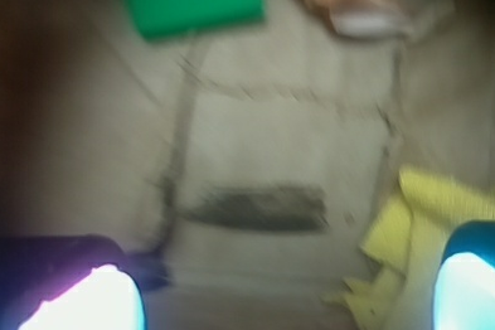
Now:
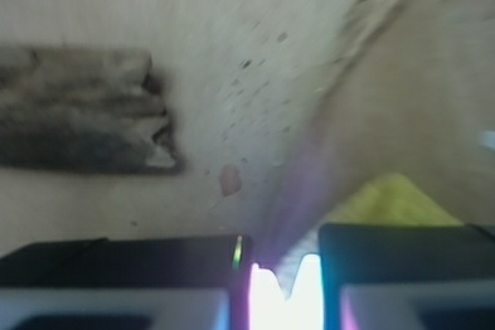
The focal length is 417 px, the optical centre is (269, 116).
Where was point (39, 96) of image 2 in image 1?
[275, 199]
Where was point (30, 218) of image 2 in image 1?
[269, 249]
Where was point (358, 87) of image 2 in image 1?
[392, 173]
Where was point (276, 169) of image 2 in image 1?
[365, 211]
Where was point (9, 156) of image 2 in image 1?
[264, 225]
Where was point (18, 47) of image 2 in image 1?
[256, 180]
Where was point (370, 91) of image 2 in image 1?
[397, 174]
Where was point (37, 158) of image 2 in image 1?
[275, 223]
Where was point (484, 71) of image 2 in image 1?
[440, 158]
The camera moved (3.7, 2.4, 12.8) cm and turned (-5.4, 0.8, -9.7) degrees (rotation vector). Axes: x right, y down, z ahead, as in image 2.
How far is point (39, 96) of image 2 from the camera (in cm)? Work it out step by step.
In image 1: (275, 199)
Lens distortion: too large to triangulate
Depth ≈ 7.4 cm
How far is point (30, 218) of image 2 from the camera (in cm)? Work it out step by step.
In image 1: (269, 249)
Lens distortion: too large to triangulate
Depth ≈ 8.4 cm
